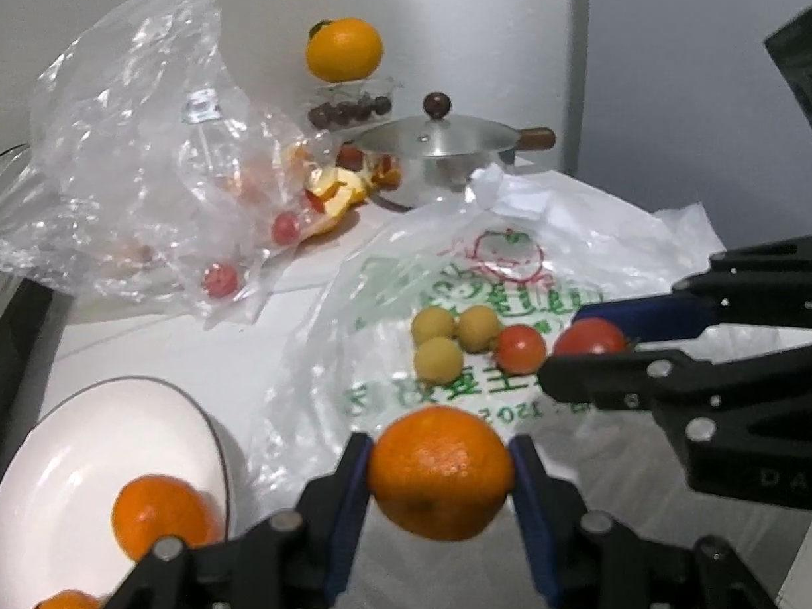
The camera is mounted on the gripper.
<question>Suppose someone insists the orange at (438, 471) is not closer to the camera than the cherry tomato at (519, 345). Are they wrong or right?</question>
<answer>Wrong</answer>
<question>If a ripple spread out evenly in all directions from the camera, which object would it pass first, the cherry tomato at (519, 345) or the orange at (438, 471)?</question>
<answer>The orange</answer>
<question>Which half of the photo could you skip when looking for the part of the white plate at (126, 429), right or left?</question>
<answer>Right</answer>
